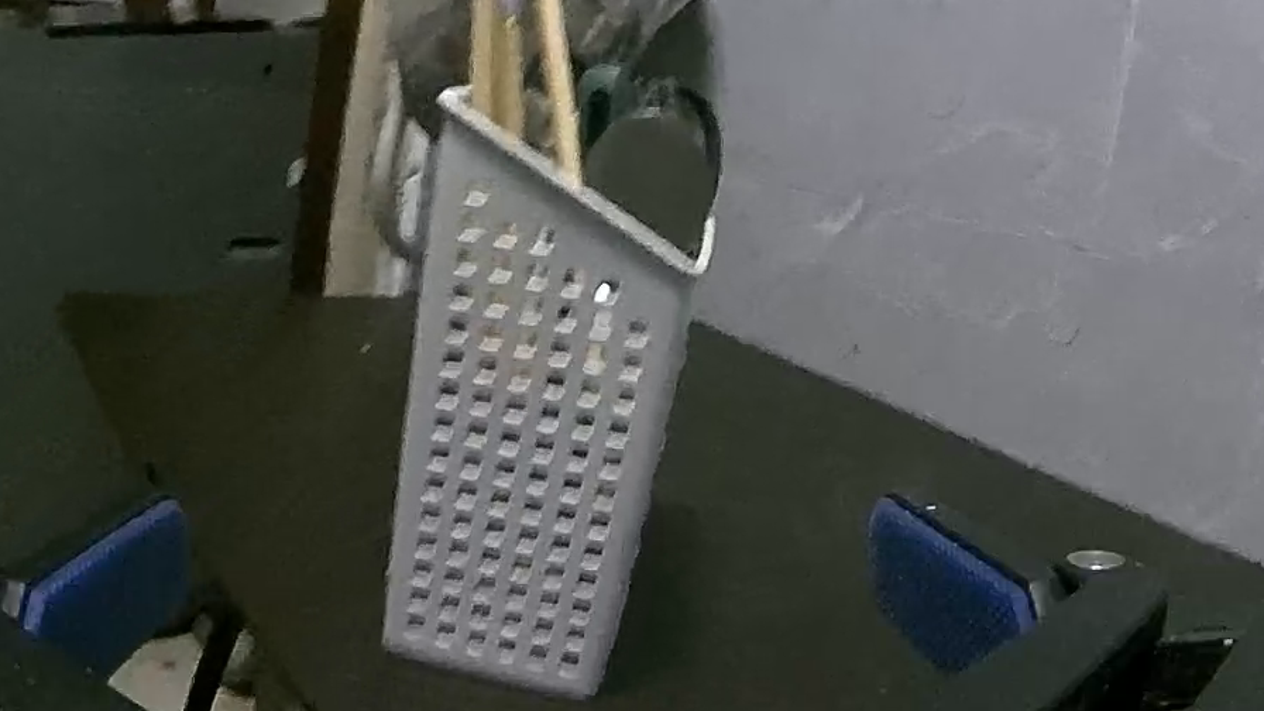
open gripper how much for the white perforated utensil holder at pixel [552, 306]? 7.3 cm.
